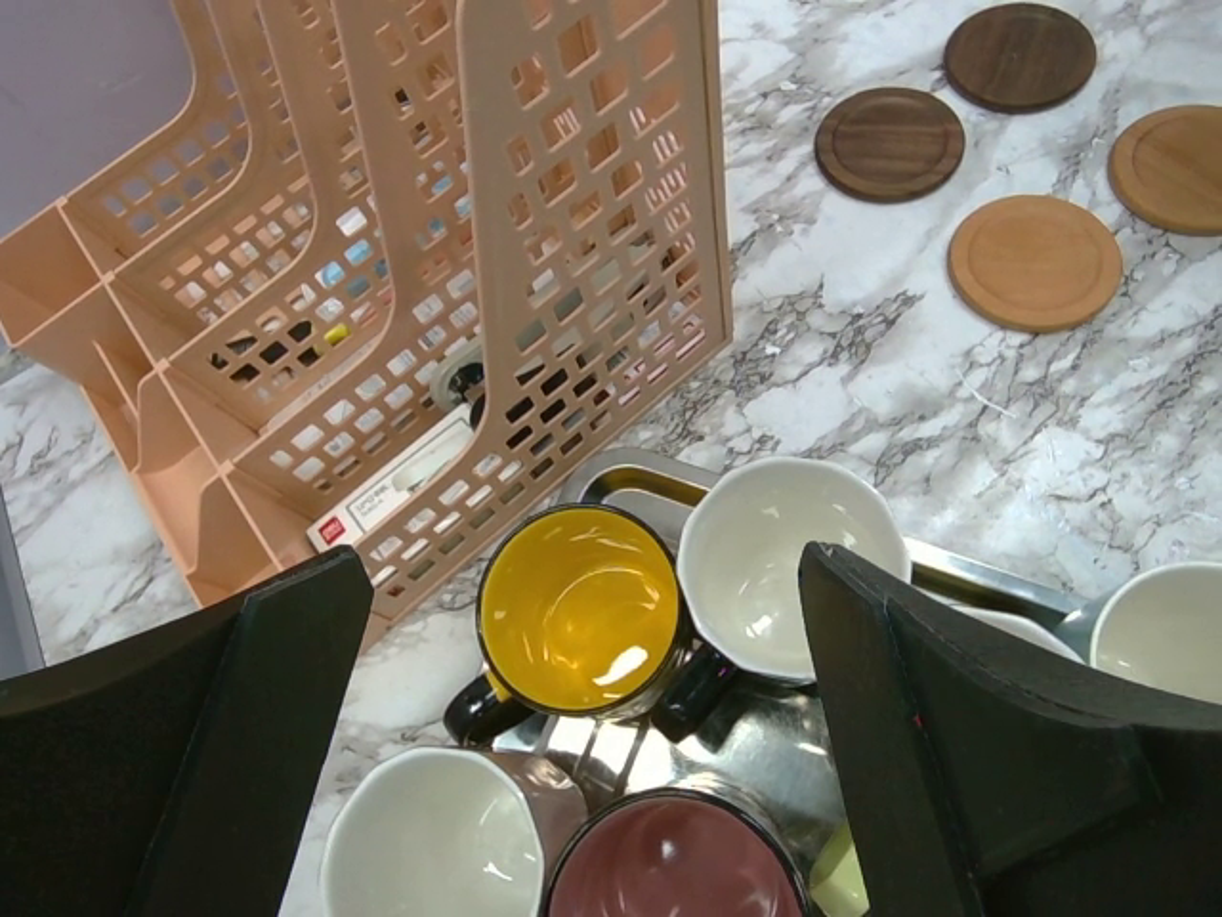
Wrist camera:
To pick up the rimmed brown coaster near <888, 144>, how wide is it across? About 8.8 centimetres across.
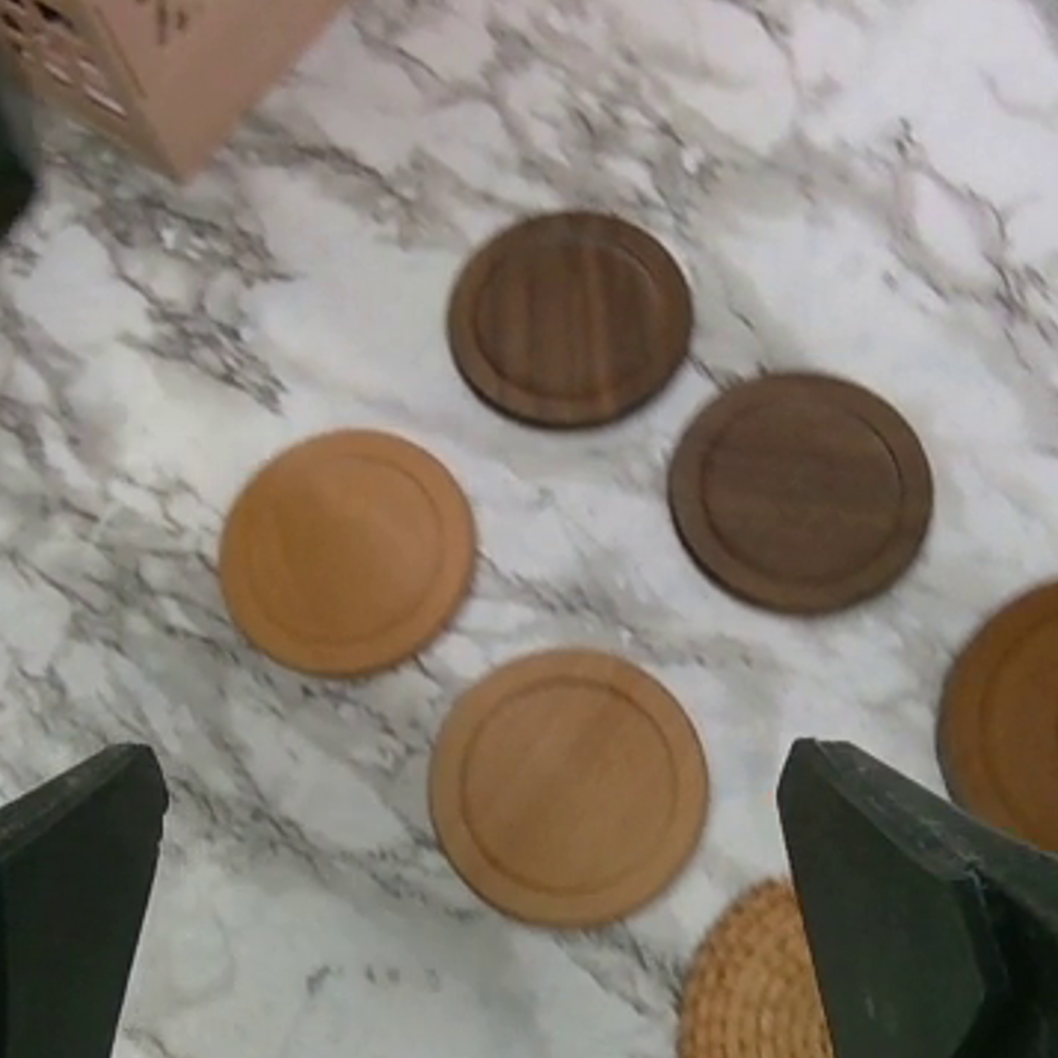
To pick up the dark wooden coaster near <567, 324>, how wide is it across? About 8.9 centimetres across.
